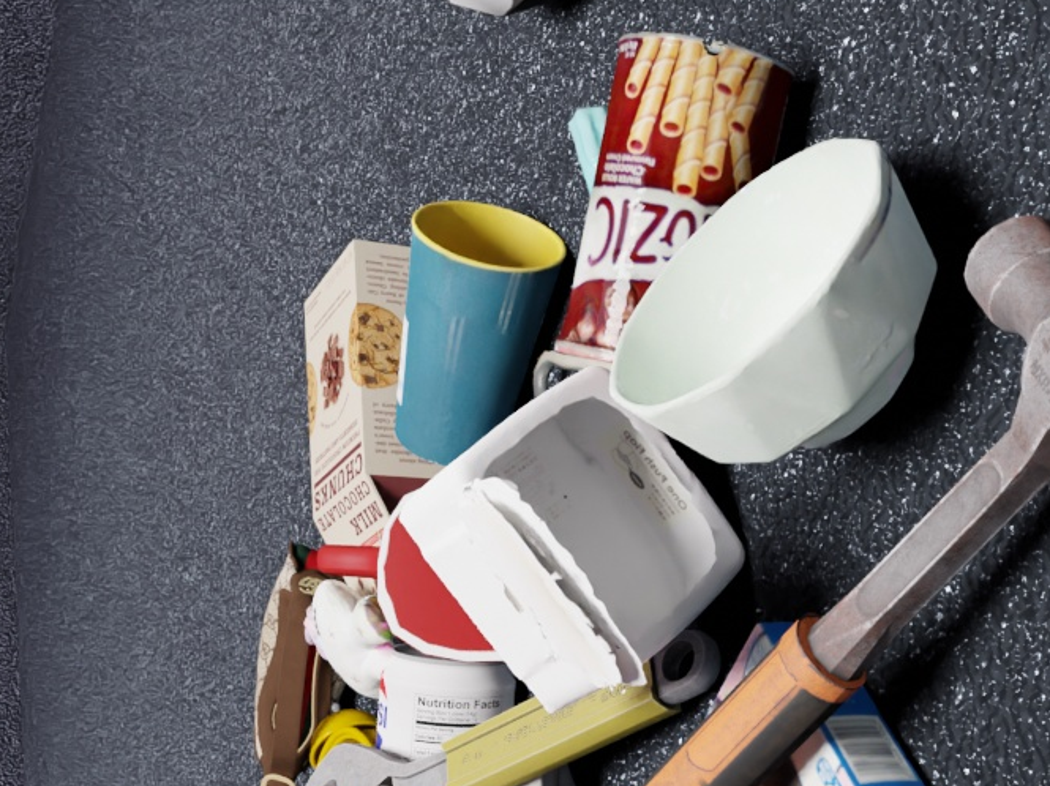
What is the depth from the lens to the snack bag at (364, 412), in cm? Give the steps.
Edge pixels: (360, 240), (373, 543)
True size across the view ≈ 17.7 cm
Apparent size = √((373 - 360)² + (543 - 240)²) = 303 px
Focal length ≈ 1450 px
Distance from the camera = focal length · true size / apparent size = 1450 · 17.7 / 303 = 84.7 cm
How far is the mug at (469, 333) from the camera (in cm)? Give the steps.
Edge pixels: (466, 201), (446, 465)
True size across the view ≈ 13.7 cm
Apparent size = √((466 - 446)² + (465 - 201)²) = 265 px
Distance from the camera = focal length · true size / apparent size = 1450 · 13.7 / 265 = 75.0 cm
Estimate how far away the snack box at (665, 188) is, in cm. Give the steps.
Edge pixels: (678, 34), (609, 361)
True size across the view ≈ 12.9 cm
Apparent size = √((678 - 609)² + (361 - 34)²) = 334 px
Distance from the camera = focal length · true size / apparent size = 1450 · 12.9 / 334 = 56.0 cm
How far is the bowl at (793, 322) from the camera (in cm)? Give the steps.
Edge pixels: (884, 151), (626, 409)
True size across the view ≈ 12.2 cm
Apparent size = √((884 - 626)² + (409 - 151)²) = 365 px
Distance from the camera = focal length · true size / apparent size = 1450 · 12.2 / 365 = 48.5 cm
